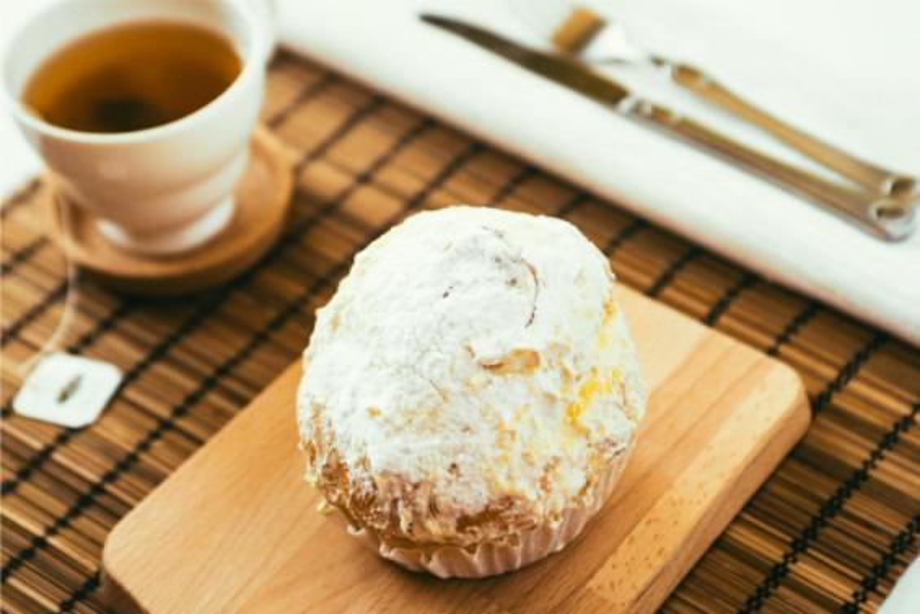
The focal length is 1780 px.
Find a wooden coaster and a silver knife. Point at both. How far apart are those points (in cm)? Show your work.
Wooden coaster: pixel (205, 258), depth ≈ 60.3 cm
Silver knife: pixel (696, 132), depth ≈ 61.5 cm
Difference in the image plane ≈ 17.3 cm
Depth difference = 61.5 − 60.3 = 1.2 cm
Straight-line distance = √(difference in the image plane² + depth difference²) = √(17.3² + 1.2²) = 17.3 cm
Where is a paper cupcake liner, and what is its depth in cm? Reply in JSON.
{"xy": [499, 551], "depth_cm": 48.5}
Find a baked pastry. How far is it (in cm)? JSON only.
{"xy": [471, 390], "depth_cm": 47.3}
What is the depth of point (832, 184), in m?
0.591
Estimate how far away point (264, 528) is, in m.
0.523
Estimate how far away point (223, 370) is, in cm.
58.8
